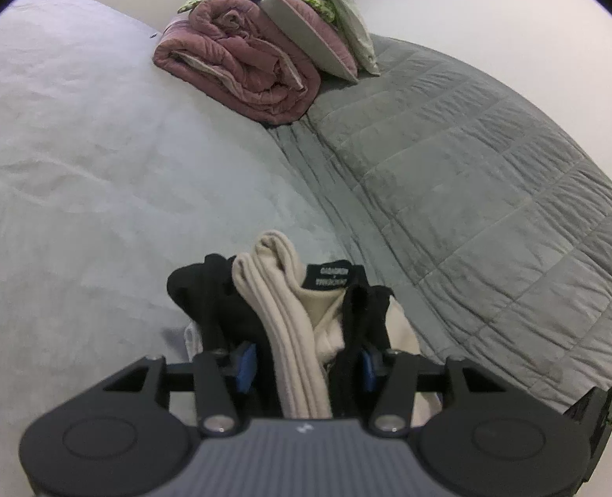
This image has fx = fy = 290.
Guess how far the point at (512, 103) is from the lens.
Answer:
Around 58 cm
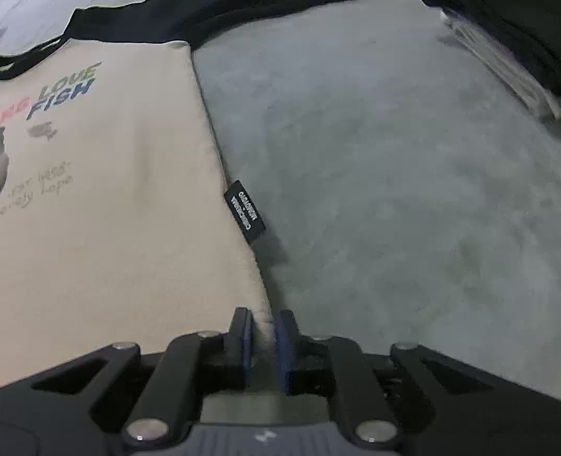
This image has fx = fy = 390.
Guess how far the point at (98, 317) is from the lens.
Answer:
Around 18 cm
